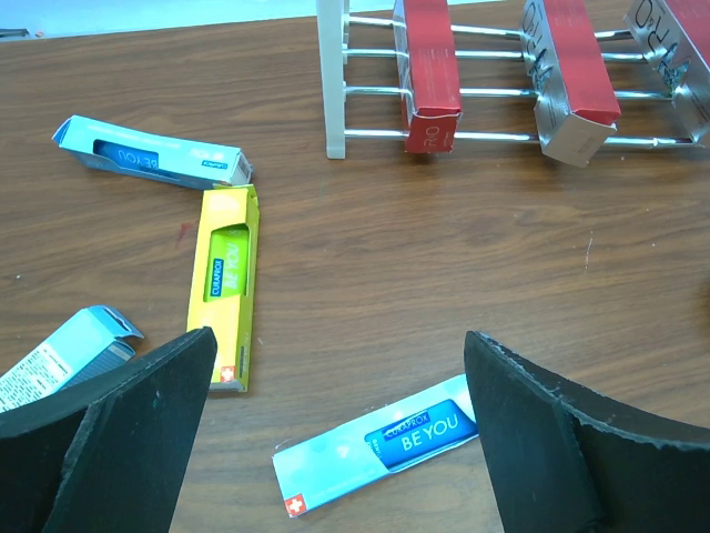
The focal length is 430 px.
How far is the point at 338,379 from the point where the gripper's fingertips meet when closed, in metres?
0.175

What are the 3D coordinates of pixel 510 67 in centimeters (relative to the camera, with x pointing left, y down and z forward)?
(-16.5, -22.5, 47.6)

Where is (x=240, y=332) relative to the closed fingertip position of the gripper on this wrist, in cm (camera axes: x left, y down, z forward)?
(7.7, 1.9, 15.3)

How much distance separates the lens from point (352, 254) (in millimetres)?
364

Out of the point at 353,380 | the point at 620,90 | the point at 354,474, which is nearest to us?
the point at 354,474

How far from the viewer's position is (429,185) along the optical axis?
0.399m

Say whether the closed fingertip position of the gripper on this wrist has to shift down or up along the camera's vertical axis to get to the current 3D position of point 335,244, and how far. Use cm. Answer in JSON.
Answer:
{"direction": "up", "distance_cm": 4.6}

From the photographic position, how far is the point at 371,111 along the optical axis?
17.48 inches

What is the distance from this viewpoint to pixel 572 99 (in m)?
0.341

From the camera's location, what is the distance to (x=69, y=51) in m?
0.486

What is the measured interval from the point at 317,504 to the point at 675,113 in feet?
1.637

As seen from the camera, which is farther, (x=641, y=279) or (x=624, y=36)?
(x=624, y=36)

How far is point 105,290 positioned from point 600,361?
1.282 ft

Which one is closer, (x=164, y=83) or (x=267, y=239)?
(x=267, y=239)

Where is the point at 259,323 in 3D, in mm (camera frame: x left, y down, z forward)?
(80, 41, 335)

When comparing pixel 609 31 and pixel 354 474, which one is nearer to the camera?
pixel 354 474

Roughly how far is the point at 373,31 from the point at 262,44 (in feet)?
0.427

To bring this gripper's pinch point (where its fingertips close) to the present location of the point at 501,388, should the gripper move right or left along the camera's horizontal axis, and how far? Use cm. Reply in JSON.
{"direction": "right", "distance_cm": 4.4}

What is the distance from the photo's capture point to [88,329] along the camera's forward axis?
0.296 meters

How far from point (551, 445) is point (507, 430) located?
0.083 feet

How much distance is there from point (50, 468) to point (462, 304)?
0.993 feet

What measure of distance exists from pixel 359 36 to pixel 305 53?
7.0 cm

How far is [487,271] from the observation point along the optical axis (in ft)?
1.173

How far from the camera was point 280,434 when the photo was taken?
29.6 cm

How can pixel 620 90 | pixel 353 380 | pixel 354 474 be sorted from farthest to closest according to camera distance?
pixel 620 90
pixel 353 380
pixel 354 474

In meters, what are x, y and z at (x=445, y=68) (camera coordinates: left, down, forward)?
(-0.070, -0.168, 0.359)

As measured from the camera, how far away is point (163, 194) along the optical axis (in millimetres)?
392
